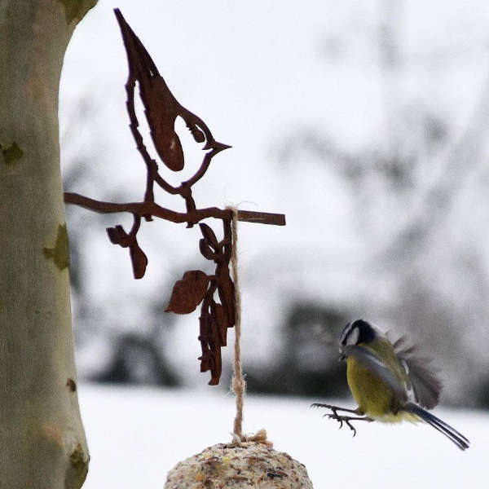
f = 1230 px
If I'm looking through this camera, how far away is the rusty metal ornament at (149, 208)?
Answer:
About 0.824 m
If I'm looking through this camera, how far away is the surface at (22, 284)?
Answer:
About 0.746 m
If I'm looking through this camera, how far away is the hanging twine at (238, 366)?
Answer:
About 0.872 m
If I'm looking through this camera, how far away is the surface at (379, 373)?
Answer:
About 0.975 m
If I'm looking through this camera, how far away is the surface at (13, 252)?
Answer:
About 0.747 m
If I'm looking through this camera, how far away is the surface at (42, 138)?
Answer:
About 0.763 m
